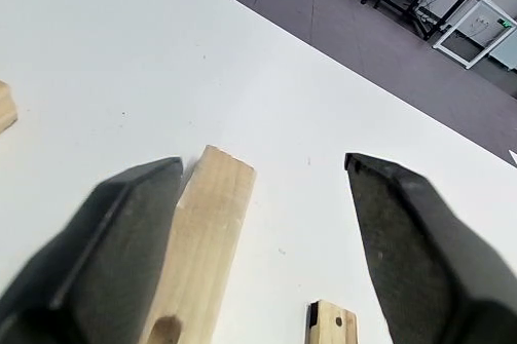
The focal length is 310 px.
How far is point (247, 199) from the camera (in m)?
0.169
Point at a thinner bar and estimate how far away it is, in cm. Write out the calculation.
Position in the image: (331, 326)
Opposite edges: (306, 325), (357, 325)
Span in pixels = 357 - 306 = 51 px
True span: about 2.5 cm
Depth = focal length * true span / span in pixels = 310 * 2.5 / 51 = 15.2 cm
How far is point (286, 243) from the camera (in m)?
0.186
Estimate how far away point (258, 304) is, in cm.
15.8
